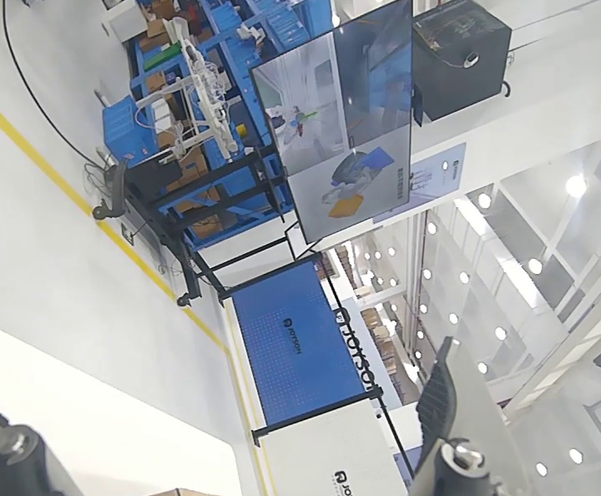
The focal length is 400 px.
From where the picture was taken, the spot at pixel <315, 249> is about 4.0 m away.
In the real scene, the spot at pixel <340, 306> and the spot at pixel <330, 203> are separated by 1.2 m, point to point.
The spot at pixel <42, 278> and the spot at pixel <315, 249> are 2.8 m apart.
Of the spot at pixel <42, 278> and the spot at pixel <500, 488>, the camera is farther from the spot at pixel <42, 278>.
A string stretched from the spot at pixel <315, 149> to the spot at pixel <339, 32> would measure 0.6 m.
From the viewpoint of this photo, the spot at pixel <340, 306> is 3.8 m away.
